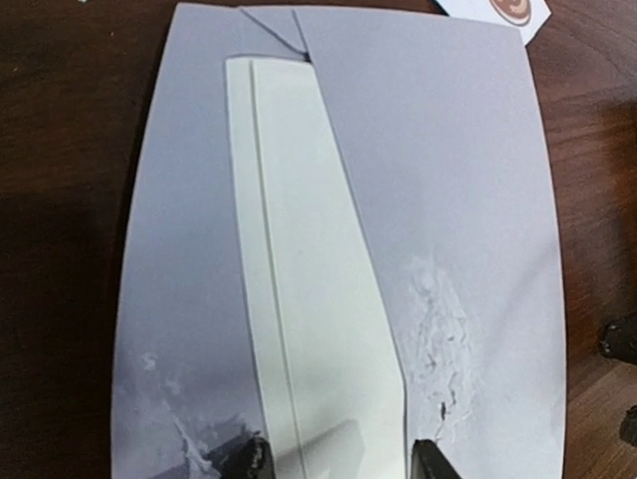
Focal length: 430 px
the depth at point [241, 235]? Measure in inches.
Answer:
4.0 in.
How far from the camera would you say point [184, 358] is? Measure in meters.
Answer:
0.096 m.
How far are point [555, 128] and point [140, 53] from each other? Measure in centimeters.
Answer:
15.4 cm.
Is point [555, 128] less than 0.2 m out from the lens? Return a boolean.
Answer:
True
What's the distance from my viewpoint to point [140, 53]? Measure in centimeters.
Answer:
9.2 cm.
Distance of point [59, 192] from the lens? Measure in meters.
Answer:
0.086 m.
